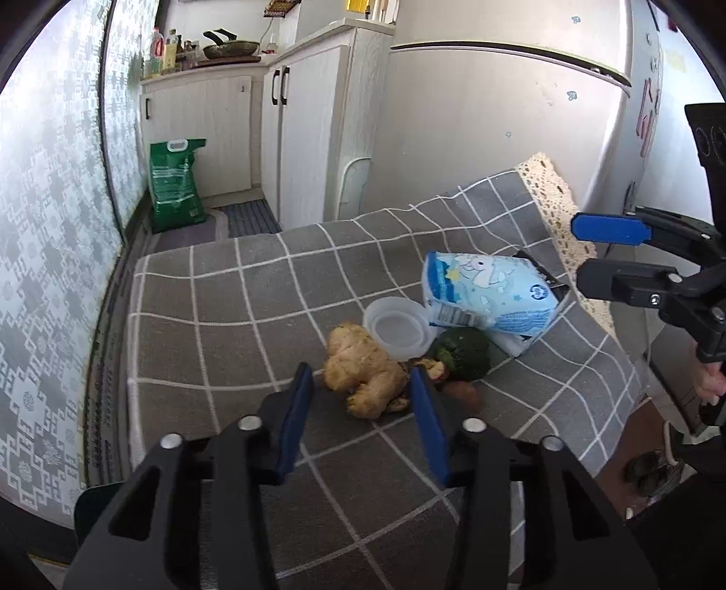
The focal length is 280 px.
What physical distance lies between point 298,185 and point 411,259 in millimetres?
620

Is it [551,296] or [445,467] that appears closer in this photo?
[445,467]

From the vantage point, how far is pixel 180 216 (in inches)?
39.62

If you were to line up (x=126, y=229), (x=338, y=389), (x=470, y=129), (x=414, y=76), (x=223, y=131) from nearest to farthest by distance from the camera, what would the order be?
(x=338, y=389) < (x=470, y=129) < (x=414, y=76) < (x=126, y=229) < (x=223, y=131)

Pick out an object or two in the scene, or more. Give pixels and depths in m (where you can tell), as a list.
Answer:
- green sack (175,182): 0.936 m
- clear plastic lid (397,327)
- dark green fruit (463,354): 0.125 m
- grey checked tablecloth (218,318): 0.135 m
- fridge (499,136): 0.245 m

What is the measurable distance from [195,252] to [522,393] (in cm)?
21.2

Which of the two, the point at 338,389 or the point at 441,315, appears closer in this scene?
the point at 338,389

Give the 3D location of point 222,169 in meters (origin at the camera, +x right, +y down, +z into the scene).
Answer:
(-0.664, -0.628, 1.111)

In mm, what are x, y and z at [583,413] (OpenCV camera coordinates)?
(119, 60, 104)

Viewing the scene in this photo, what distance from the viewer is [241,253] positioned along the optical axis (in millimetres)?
171

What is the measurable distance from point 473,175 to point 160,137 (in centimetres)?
130.3

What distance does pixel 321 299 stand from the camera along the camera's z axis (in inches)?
6.55

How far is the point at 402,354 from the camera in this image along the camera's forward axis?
0.143 metres

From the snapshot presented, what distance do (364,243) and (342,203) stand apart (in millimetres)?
419

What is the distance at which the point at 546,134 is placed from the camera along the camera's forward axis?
19.6 cm

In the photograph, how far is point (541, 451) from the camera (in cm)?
5.7

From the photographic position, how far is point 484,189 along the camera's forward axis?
0.792 feet

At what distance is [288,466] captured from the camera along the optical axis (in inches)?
2.61
